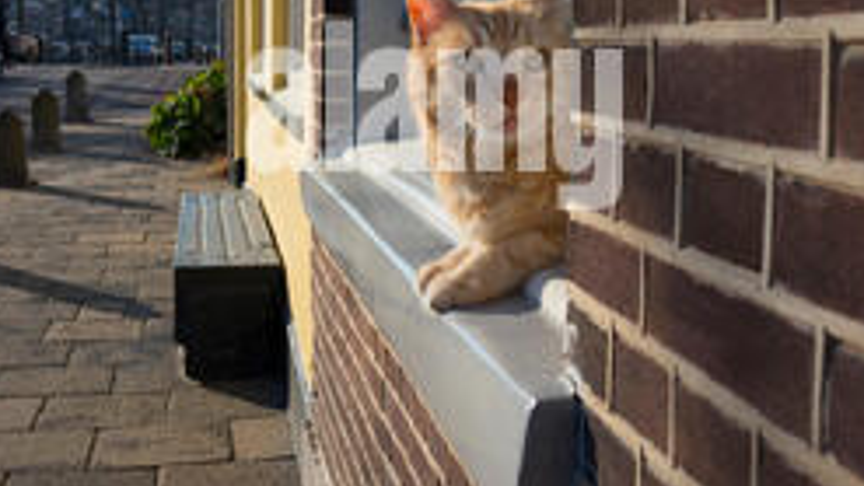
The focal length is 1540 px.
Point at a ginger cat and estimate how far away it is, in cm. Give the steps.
Pixel: (491, 197)
Edge pixels: (487, 5), (494, 298)
Apparent size = sqrt((494 - 487)**2 + (298 - 5)**2) = 293 px
Physical size ~ 24.3 cm
Depth = focal length * physical size / apparent size = 1540 * 24.3 / 293 = 127.7 cm
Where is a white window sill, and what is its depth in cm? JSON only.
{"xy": [463, 347], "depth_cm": 118.2}
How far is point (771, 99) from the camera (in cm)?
85.9
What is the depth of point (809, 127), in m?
0.833
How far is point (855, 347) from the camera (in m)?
0.805
